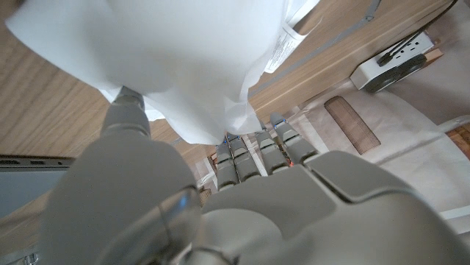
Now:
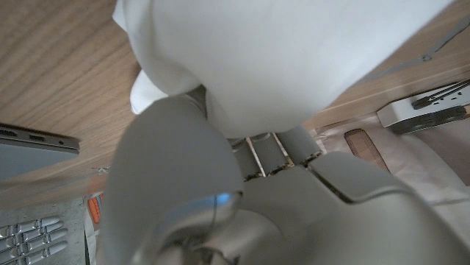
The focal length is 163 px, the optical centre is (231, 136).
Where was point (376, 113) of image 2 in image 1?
[349, 78]
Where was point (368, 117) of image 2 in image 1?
[343, 83]
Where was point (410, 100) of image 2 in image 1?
[375, 59]
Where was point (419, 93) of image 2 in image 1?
[382, 51]
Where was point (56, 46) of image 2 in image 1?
[39, 74]
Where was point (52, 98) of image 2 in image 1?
[44, 122]
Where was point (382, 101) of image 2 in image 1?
[352, 65]
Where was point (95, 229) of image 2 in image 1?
hidden
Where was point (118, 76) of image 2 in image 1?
[97, 90]
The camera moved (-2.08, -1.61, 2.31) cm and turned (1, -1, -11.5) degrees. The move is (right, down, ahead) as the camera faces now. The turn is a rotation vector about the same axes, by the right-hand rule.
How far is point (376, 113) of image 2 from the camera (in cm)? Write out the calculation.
Match in image 1: (349, 78)
Lens distortion: small
Without the rotation = (349, 78) rotated by (-1, 1, 11.5) degrees = (362, 106)
Parallax in x = 362 - 376 = -14 px
Pixels from centre = 362 - 231 = 131 px
Depth = (focal length · move right - pixels from centre · move ahead) / parallax = (163 · (-2.08) - 131 · 2.31) / (-14) = (-339.04 - 302.61) / (-14) = -641.65 / (-14) = 45.8 cm
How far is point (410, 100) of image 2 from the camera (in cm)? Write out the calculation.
Match in image 1: (375, 59)
Lens distortion: small, but non-square pixels can throw off triangulation
Depth by eye ≈ 36.7 cm
